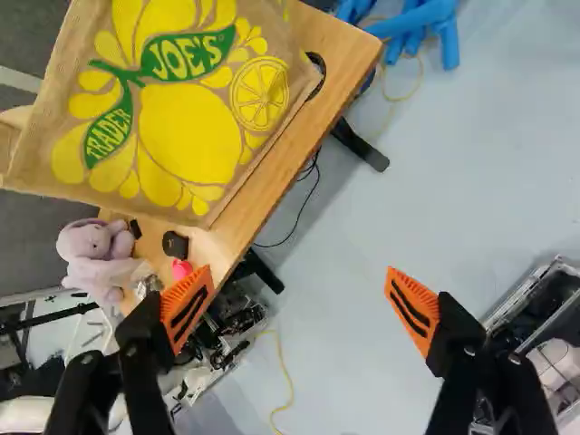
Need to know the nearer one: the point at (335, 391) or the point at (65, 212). the point at (65, 212)
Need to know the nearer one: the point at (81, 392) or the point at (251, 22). the point at (81, 392)
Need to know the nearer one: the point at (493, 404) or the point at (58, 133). the point at (493, 404)
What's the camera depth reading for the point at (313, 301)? roughly 1173mm
